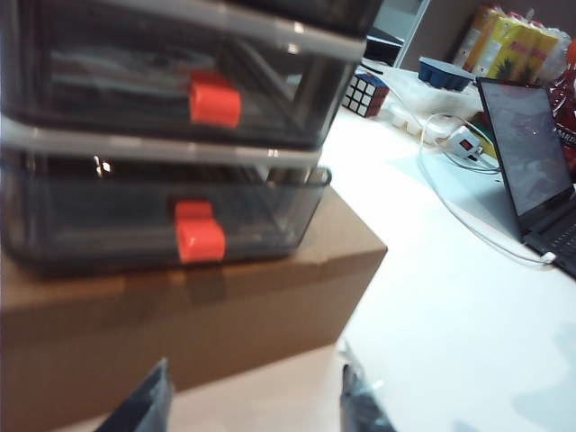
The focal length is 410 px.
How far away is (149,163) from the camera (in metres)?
0.160

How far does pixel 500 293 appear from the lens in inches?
16.72

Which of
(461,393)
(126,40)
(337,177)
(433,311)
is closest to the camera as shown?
(126,40)

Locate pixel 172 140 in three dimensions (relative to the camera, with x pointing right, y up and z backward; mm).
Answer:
(-48, 30, -159)

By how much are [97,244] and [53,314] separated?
0.032 metres

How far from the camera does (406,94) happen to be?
728 millimetres

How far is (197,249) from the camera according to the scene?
164 millimetres

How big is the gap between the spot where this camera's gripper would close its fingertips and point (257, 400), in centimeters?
16.8

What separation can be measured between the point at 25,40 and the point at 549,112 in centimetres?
76.9

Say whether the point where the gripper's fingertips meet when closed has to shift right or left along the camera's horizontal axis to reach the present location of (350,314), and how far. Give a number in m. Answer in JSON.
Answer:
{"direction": "right", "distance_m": 0.047}

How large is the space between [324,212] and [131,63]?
0.158 metres

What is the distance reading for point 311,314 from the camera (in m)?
0.256

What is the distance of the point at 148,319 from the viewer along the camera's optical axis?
7.48 inches

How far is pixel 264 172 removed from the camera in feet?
0.629

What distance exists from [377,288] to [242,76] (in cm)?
25.9

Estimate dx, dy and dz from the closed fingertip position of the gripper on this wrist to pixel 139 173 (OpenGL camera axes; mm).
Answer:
(-52, 55, -67)

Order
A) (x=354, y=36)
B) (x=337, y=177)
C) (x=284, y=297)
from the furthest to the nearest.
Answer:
1. (x=337, y=177)
2. (x=284, y=297)
3. (x=354, y=36)

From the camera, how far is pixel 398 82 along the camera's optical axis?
0.743 m

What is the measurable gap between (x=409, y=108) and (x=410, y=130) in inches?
1.57

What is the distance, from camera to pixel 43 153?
14.0cm

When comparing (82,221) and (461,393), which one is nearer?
(82,221)

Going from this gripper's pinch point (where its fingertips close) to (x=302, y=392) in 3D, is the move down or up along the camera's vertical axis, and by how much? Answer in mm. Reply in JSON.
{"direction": "down", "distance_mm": 74}

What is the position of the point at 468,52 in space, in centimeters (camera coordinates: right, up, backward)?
(33.6, 32.0, -79.9)

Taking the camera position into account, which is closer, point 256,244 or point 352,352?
point 256,244

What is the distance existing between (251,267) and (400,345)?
0.171 m

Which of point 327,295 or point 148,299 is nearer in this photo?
point 148,299

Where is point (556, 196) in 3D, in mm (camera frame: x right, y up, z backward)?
(404, 32, -636)
